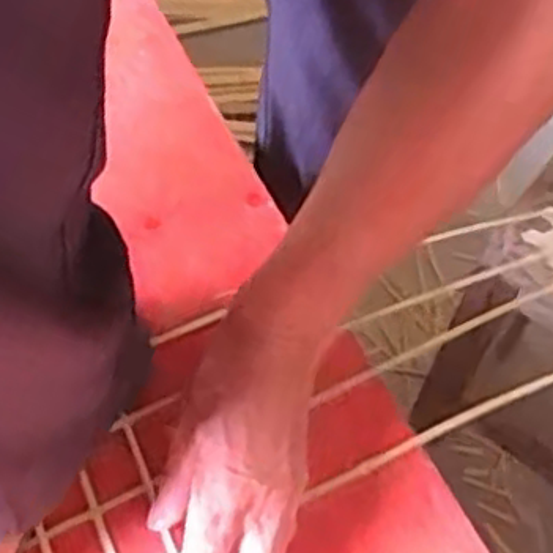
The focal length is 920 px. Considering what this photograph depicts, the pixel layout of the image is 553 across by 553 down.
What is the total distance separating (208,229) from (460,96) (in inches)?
11.53

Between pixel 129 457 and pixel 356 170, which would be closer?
pixel 356 170

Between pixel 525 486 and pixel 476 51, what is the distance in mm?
817

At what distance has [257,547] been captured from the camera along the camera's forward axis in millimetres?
467

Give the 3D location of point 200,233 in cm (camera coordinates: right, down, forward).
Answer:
(-5.1, -3.0, 63.1)

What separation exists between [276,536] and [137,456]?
0.362 feet

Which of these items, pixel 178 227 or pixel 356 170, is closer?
pixel 356 170

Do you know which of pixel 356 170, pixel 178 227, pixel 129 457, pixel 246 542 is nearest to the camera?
pixel 356 170

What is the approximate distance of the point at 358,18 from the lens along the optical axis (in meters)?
0.52

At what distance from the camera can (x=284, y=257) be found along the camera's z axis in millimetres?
457

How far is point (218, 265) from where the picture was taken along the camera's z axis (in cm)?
62.4

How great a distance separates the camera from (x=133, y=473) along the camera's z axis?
0.54 meters

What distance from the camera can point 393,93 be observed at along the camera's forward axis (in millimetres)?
397

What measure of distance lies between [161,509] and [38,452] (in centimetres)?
9.9

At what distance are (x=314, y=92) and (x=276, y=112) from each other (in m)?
0.07

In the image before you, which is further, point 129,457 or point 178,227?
point 178,227

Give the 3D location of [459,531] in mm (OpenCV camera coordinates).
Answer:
(100, 136, 531)

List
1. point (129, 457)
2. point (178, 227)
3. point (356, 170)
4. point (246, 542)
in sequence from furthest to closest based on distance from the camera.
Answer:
1. point (178, 227)
2. point (129, 457)
3. point (246, 542)
4. point (356, 170)

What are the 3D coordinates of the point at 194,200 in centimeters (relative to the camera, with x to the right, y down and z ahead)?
(-5.7, -5.4, 63.7)

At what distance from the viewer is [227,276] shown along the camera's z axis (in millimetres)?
622

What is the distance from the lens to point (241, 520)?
1.503ft

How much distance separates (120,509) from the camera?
0.52 metres

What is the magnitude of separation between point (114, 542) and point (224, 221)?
0.719 feet
